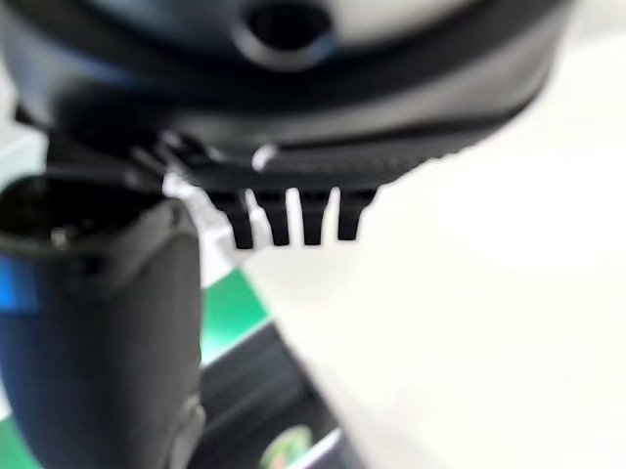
Operator: Depth to the point at (344, 220), please. [inches] Number only.
Robot: 4.4
Operator: Estimate depth: the point at (188, 438). [inches] Number only.
Robot: 3.2
Operator: How far does the point at (168, 431) lie from the point of view of this shot? [inches] Number only.
Robot: 2.8
Operator: What depth would a depth sensor at the camera report for the point at (344, 182)? [inches] Number only.
Robot: 3.0
Operator: I wonder if the point at (246, 63) is further away from the camera than the point at (356, 177). (yes/no)
Robot: no
